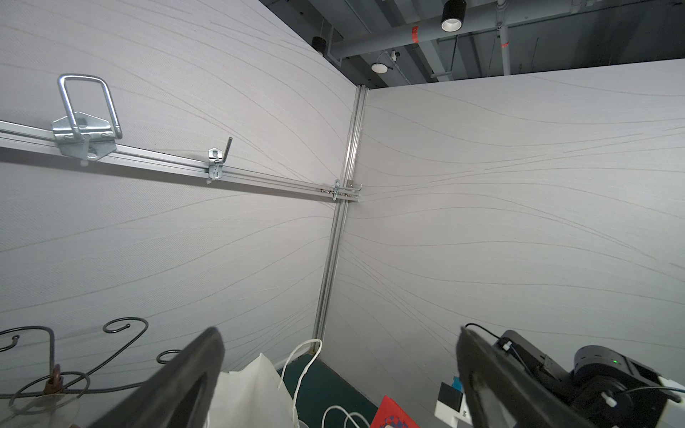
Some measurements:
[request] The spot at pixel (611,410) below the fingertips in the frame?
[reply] yes
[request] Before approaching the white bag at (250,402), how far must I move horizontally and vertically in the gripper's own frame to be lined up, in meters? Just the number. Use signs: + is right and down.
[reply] (-0.148, 0.371)
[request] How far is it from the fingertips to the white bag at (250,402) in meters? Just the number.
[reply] 0.430
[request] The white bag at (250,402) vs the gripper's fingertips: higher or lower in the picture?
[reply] lower
